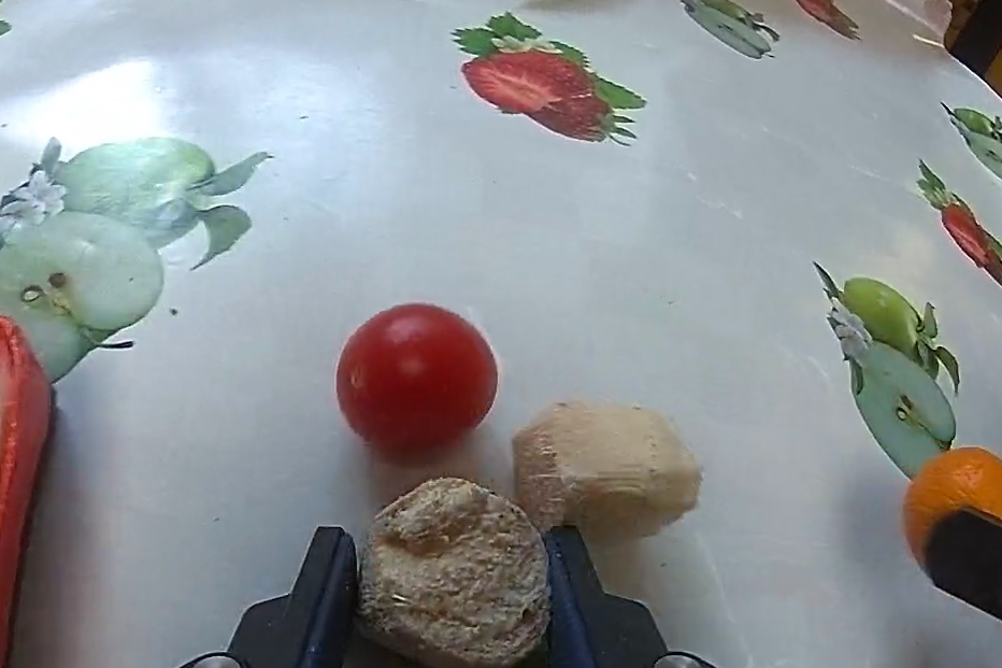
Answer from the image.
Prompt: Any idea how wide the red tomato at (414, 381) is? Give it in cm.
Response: Roughly 3.2 centimeters.

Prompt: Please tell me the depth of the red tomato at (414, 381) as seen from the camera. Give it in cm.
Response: Roughly 12.6 centimeters.

